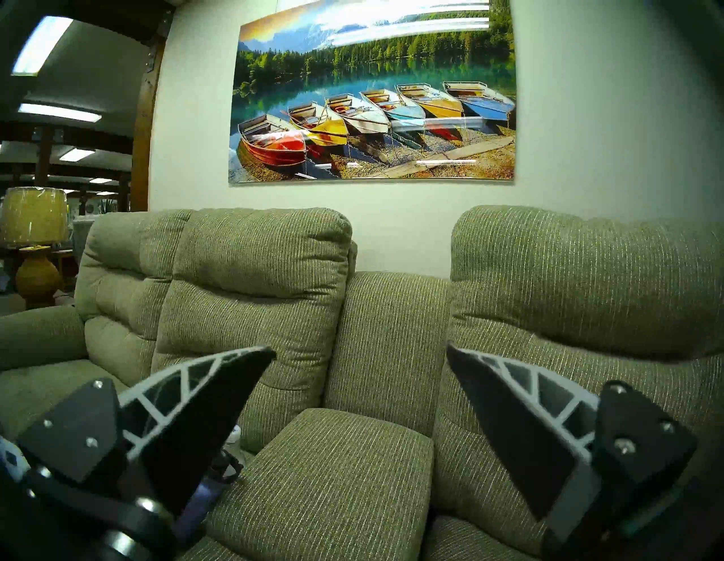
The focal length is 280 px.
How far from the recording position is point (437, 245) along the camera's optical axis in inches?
37.83

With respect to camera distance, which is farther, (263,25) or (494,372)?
(263,25)

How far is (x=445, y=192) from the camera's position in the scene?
3.059 ft

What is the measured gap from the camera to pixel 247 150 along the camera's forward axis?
47.04 inches

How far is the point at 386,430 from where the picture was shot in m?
0.56

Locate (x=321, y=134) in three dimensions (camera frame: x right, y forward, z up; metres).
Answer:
(-0.143, 1.060, 0.560)

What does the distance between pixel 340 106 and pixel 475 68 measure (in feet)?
1.65

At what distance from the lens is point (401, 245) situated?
1.01 m

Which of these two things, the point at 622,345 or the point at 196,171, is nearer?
the point at 622,345

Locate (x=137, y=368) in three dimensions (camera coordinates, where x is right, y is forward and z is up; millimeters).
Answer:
(-752, 830, -319)

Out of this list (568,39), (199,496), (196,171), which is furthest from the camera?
(196,171)

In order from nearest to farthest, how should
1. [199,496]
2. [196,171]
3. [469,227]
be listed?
[199,496], [469,227], [196,171]

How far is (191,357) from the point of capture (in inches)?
30.94

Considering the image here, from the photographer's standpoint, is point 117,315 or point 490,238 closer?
point 490,238

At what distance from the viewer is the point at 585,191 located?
77.3cm

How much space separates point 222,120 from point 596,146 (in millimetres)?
1529

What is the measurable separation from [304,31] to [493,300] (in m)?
1.29

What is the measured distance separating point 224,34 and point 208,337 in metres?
1.49

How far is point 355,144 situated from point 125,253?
983mm

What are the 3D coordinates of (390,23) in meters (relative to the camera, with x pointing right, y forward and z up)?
(0.124, 0.899, 0.952)

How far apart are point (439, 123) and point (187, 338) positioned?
106.8 centimetres

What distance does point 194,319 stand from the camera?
770mm

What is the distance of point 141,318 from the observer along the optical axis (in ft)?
2.82
